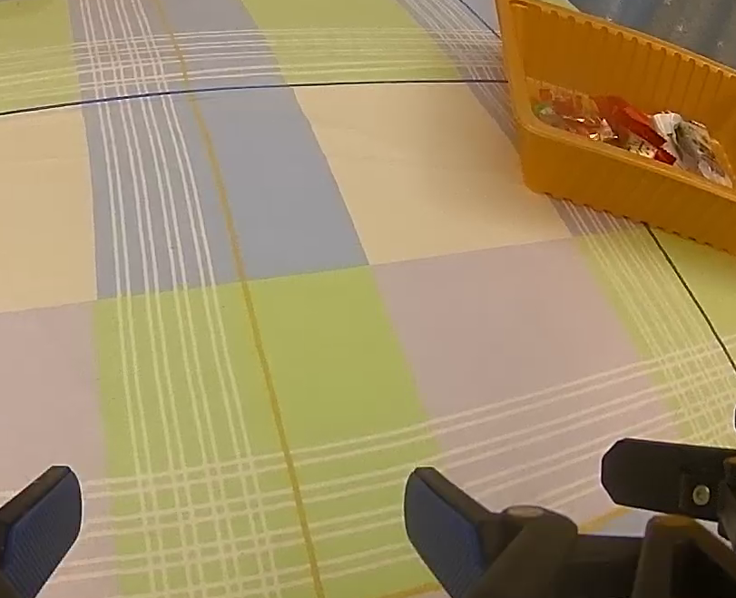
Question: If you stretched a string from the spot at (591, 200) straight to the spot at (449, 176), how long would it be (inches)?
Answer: The segment joining the spot at (591, 200) and the spot at (449, 176) has a length of 4.0 inches.

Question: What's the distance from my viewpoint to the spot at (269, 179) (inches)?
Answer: Seen from the camera, the spot at (269, 179) lies at a depth of 16.0 inches.

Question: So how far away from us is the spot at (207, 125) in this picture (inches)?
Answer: The distance from the camera to the spot at (207, 125) is 16.9 inches.

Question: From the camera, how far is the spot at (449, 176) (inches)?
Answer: The spot at (449, 176) has a depth from the camera of 17.6 inches.

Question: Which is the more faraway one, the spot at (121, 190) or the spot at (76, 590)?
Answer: Between the spot at (76, 590) and the spot at (121, 190), the one that lies farther from the camera is the spot at (121, 190).

